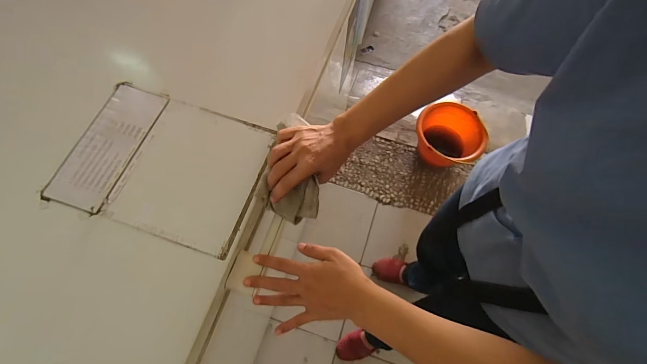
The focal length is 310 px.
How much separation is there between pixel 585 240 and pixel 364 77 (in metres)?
1.618

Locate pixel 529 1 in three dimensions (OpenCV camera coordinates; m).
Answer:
(0.194, -0.170, 0.286)

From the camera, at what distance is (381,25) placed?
6.459 ft

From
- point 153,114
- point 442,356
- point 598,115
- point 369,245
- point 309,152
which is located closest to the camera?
point 598,115

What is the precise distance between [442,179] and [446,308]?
78.0 cm

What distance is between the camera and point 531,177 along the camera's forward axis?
0.954 ft

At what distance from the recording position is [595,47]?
0.738ft

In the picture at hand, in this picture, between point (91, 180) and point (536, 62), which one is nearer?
point (536, 62)

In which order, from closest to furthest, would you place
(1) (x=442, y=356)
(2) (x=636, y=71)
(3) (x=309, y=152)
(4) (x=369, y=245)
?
(2) (x=636, y=71), (1) (x=442, y=356), (3) (x=309, y=152), (4) (x=369, y=245)

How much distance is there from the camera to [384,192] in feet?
4.626

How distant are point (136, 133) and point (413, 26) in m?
1.978

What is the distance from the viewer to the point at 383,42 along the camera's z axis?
1.903m

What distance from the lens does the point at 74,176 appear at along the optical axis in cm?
46.0

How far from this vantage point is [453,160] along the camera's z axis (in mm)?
1270

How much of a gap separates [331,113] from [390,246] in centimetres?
68.1

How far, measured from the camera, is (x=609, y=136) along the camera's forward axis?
235 millimetres

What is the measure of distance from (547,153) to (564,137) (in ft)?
0.062

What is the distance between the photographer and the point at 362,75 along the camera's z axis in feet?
5.704

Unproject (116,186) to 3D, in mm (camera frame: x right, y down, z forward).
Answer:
(-312, 7, 460)

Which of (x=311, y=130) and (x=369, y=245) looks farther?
(x=369, y=245)

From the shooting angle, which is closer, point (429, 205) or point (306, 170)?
point (306, 170)

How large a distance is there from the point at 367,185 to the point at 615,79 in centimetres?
120.5

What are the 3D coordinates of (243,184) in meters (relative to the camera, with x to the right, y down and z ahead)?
(-0.177, 0.006, 0.680)
